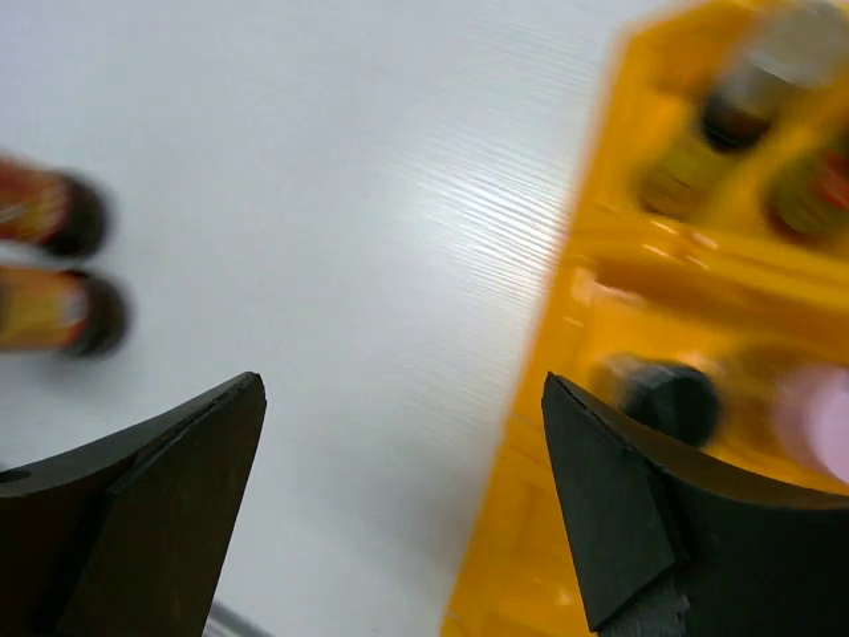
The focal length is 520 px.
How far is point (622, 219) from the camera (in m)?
0.25
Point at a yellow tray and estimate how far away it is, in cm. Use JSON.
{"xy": [650, 285], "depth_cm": 29.5}
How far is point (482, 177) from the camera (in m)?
0.33
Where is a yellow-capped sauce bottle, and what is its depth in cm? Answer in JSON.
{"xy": [69, 312], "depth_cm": 33.6}
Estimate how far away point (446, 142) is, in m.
0.34
